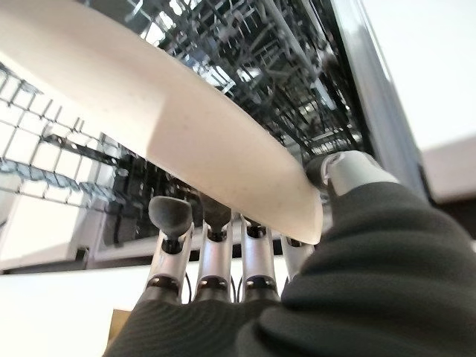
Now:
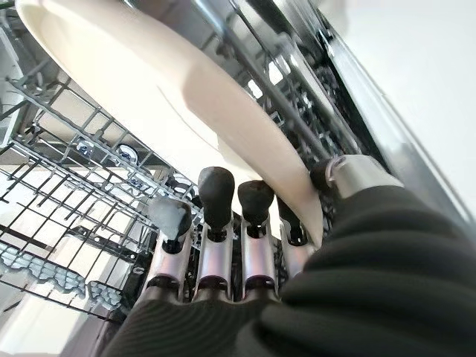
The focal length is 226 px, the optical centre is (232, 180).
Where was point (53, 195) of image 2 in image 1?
[14, 102]
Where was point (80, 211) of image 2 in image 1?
[48, 118]
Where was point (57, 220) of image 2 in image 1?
[27, 128]
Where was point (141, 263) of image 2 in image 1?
[124, 167]
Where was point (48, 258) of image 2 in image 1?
[32, 164]
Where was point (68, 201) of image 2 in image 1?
[33, 108]
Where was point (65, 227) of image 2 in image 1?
[38, 136]
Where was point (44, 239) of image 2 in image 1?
[21, 147]
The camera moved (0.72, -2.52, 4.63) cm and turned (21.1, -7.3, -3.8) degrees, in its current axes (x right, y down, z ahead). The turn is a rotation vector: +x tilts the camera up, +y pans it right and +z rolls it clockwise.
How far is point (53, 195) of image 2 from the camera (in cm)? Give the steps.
Same point in image 1: (14, 102)
Lens distortion: small
With the camera's turn undone = (14, 102) rotated by (-21.1, 7.3, 3.8) degrees = (76, 180)
Disparity in x = 76 − 53 = 23 px
Pixels from centre = 76 − 232 = -156 px
Depth = (focal length × move right − pixels from centre × move ahead) ÷ disparity = (226 × 0.72 − (-156) × 4.63) ÷ 23 = (162.72 − (-722.28)) ÷ 23 = 885 ÷ 23 = 38.5 cm
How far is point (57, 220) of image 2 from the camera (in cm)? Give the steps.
Same point in image 1: (27, 128)
Lens distortion: small
With the camera's turn undone = (27, 128) rotated by (-21.1, 7.3, 3.8) degrees = (79, 202)
Disparity in x = 79 − 57 = 22 px
Pixels from centre = 79 − 232 = -153 px
Depth = (focal length × move right − pixels from centre × move ahead) ÷ disparity = (226 × 0.72 − (-153) × 4.63) ÷ 22 = (162.72 − (-708.39)) ÷ 22 = 871.11 ÷ 22 = 39.6 cm
